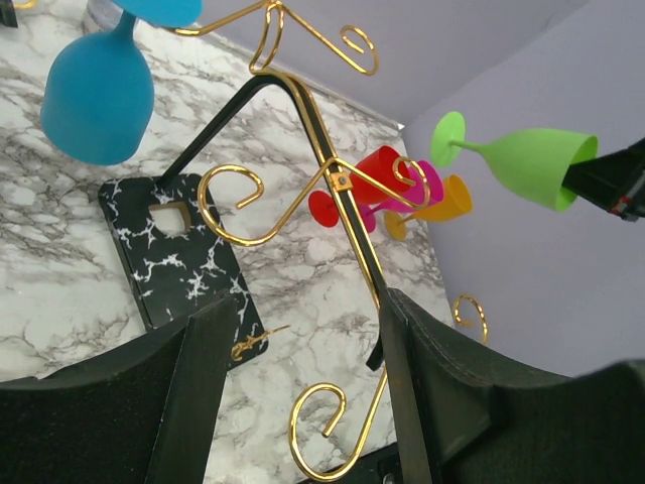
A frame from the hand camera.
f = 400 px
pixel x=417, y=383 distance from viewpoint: 0.09 m
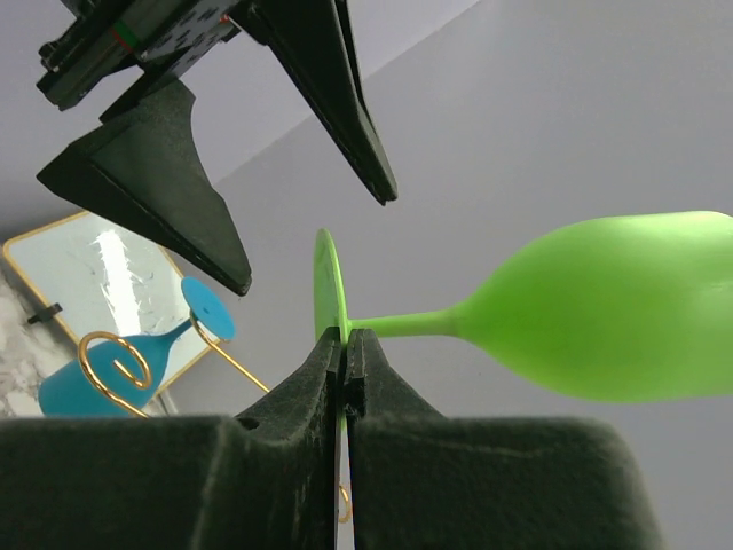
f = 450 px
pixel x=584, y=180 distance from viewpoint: 0.75 m
